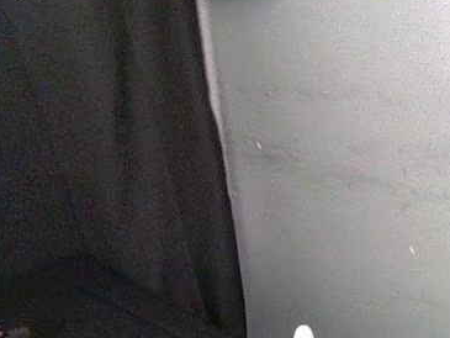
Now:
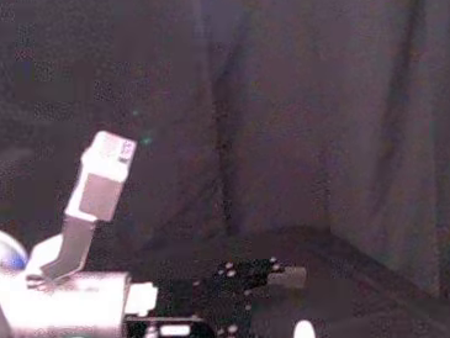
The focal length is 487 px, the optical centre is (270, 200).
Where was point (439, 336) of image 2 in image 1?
out of view
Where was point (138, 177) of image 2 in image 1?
out of view
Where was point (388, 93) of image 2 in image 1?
[115, 125]
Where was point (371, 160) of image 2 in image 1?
[113, 187]
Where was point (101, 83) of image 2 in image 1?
out of view
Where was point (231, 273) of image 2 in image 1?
out of view
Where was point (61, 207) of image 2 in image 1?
out of view
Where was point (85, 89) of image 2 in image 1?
out of view
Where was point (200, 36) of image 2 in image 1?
out of view
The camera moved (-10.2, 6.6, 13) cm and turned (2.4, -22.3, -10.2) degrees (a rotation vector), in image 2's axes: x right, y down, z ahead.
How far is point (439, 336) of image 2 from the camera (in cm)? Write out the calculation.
In image 1: out of view, so can't triangulate
Estimated depth ≈ 54.6 cm
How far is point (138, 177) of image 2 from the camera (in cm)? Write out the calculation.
In image 1: out of view, so can't triangulate
Estimated depth ≈ 80.8 cm
